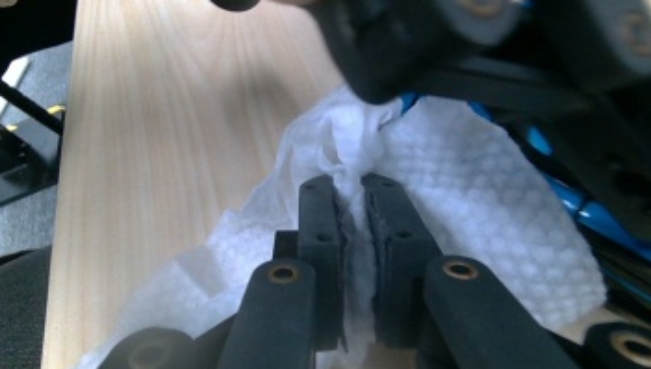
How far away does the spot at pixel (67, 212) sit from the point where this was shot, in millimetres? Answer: ~150 mm
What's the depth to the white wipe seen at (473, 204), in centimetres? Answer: ~8.2 cm
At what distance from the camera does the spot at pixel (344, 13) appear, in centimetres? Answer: ~4.6 cm
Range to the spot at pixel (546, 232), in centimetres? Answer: ~7.7 cm
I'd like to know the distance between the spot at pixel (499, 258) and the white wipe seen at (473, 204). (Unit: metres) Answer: ~0.011 m
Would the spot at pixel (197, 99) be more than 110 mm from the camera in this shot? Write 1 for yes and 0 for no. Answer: 1
